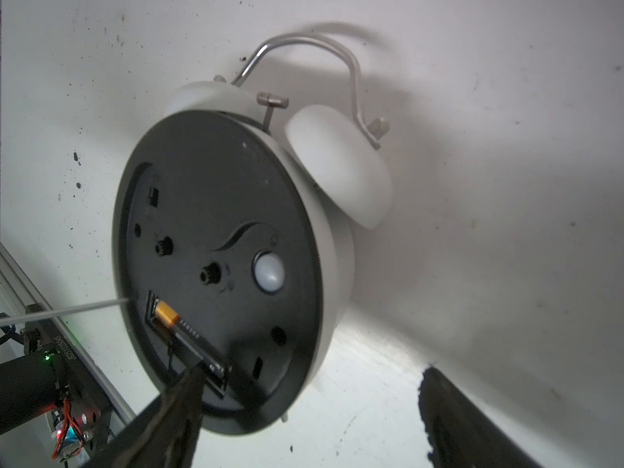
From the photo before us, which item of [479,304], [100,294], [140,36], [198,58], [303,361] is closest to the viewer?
[303,361]

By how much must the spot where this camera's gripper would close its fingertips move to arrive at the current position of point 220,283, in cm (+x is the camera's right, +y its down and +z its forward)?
(-3.2, -3.3, 0.0)

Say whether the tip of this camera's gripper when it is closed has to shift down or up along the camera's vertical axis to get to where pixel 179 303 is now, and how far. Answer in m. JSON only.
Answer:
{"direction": "up", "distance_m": 0.023}

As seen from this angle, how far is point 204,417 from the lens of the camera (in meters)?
0.102

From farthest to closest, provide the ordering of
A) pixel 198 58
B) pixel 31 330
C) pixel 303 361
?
pixel 31 330 → pixel 198 58 → pixel 303 361

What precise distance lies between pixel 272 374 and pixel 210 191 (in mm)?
63

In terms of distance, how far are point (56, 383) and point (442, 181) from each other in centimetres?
40.3

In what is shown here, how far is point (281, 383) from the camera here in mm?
87

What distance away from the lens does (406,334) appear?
0.118m

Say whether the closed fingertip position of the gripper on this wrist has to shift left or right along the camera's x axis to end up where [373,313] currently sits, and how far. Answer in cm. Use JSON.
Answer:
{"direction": "right", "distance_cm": 3.1}

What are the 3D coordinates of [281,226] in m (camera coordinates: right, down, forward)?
(-0.009, -0.002, 0.080)

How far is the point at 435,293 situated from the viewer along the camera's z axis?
0.112 m

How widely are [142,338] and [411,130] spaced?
5.89 inches

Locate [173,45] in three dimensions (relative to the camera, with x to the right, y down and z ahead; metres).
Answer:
(-0.095, -0.120, 0.176)

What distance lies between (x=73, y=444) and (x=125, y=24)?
0.377m

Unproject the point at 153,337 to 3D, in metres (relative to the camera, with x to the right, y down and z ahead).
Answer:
(-0.072, 0.044, 0.118)

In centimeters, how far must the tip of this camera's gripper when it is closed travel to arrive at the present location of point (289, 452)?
9.2

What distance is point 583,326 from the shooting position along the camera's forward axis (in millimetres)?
91

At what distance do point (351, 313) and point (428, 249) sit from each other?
4.6 cm

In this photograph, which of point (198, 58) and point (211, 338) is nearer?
point (211, 338)

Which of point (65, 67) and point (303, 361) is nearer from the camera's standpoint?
point (303, 361)

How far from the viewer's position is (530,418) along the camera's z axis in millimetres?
100

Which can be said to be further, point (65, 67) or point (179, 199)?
point (65, 67)

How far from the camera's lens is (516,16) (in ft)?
0.304

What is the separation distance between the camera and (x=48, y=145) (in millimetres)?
283

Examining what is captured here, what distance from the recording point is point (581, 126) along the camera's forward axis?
88 millimetres

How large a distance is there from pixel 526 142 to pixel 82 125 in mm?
337
